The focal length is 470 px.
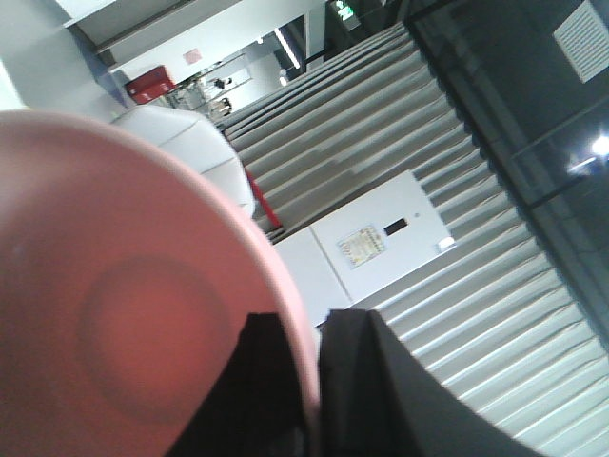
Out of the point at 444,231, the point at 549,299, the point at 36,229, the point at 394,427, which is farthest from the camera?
the point at 549,299

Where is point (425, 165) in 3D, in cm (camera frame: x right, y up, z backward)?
(103.5, 43.7, -392.5)

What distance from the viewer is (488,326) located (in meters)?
3.673

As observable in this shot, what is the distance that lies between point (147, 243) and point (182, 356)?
3.8cm

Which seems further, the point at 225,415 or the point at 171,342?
the point at 171,342

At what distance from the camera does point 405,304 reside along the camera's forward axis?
3722mm

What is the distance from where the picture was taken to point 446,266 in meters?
3.754

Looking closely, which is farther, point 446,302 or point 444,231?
point 446,302

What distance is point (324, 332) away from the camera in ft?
0.337

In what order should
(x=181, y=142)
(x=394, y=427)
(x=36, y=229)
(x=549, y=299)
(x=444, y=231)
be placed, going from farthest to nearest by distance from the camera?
(x=549, y=299)
(x=444, y=231)
(x=181, y=142)
(x=36, y=229)
(x=394, y=427)

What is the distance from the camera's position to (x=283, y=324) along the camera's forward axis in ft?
0.313

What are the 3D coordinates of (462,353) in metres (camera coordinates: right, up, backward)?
(1.243, -1.051, -3.643)

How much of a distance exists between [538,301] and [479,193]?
3.121ft

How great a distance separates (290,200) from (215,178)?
246.2cm

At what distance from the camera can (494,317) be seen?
3.682 metres

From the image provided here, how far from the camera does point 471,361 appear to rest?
11.915ft

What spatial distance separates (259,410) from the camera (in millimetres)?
78

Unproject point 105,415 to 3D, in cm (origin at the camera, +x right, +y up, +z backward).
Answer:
(-6.2, -6.3, -14.9)

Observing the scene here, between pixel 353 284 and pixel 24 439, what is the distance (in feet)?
9.589

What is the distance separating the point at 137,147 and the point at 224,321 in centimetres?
6.4

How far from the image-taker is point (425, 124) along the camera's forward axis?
4.015 metres

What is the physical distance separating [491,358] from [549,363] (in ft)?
1.424

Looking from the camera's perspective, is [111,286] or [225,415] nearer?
[225,415]
